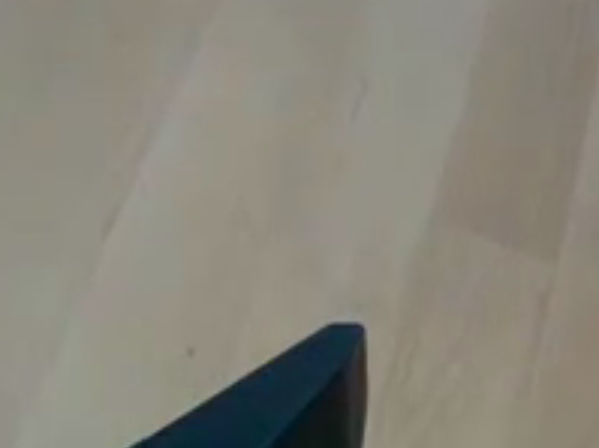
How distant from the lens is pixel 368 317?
319mm

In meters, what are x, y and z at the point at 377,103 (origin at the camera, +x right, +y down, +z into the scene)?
(0.029, -0.043, 0.348)

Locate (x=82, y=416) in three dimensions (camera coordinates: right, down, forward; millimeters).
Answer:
(-60, 55, 300)

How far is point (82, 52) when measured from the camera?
13.44 inches

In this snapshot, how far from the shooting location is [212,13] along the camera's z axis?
35.3 centimetres

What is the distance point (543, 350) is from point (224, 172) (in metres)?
0.122

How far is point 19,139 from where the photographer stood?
0.328m

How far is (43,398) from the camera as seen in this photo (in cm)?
30.1

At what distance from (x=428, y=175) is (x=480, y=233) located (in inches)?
1.06

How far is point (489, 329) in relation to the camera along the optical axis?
0.323 m

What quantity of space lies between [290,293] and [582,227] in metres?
0.107

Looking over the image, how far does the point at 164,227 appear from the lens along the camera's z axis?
32.3cm

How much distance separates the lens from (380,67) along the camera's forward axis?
1.161 feet

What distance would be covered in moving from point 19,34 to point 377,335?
15.3cm

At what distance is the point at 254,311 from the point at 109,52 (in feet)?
0.332

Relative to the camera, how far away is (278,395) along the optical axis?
8.8 cm

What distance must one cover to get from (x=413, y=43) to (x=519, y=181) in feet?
0.213

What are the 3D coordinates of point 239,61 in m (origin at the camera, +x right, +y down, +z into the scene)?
(-0.019, -0.056, 0.347)
